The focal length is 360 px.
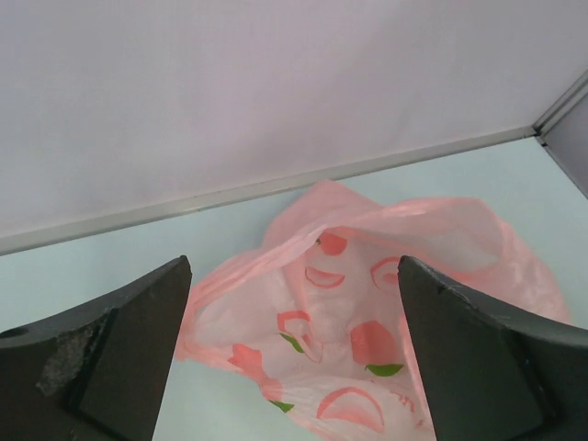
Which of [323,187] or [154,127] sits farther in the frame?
[323,187]

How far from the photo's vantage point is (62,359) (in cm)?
7.0

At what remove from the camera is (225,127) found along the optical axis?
43.1 cm

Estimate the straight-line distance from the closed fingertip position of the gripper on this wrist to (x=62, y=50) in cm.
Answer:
27.9

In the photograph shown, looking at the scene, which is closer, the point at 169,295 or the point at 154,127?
the point at 169,295

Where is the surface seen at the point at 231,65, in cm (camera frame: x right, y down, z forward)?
(-6.3, -15.3, 36.1)

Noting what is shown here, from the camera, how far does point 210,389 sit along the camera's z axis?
415 millimetres

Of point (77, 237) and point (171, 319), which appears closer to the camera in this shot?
point (171, 319)

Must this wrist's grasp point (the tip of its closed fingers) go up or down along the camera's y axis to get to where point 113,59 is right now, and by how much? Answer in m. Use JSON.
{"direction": "up", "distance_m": 0.155}

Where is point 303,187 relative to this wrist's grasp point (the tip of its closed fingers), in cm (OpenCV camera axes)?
(1.7, -6.7, 42.8)

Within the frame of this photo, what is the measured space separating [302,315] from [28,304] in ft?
1.07

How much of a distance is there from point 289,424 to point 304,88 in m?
0.39

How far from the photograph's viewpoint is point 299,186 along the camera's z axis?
0.57 m

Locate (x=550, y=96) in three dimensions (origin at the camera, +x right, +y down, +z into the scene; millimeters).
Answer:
(499, -234, 692)

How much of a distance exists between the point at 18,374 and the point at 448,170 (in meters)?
0.69

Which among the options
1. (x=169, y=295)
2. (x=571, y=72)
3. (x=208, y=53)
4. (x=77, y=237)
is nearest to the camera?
(x=169, y=295)

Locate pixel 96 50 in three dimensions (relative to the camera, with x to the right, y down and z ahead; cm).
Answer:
(-16.5, -13.9, 30.1)

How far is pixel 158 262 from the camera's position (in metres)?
0.48

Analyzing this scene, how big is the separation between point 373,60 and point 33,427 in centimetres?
45.0

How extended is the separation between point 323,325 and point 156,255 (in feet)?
0.78

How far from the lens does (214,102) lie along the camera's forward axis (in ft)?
1.29

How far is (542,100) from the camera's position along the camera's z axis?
69.3 cm

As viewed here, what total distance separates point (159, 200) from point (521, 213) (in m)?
0.60

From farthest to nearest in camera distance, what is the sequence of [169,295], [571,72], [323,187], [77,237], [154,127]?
[571,72]
[323,187]
[77,237]
[154,127]
[169,295]

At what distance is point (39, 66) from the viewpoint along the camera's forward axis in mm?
295

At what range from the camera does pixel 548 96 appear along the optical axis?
2.247 feet

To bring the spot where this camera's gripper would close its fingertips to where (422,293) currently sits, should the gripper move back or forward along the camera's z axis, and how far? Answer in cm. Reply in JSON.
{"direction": "back", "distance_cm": 2.6}
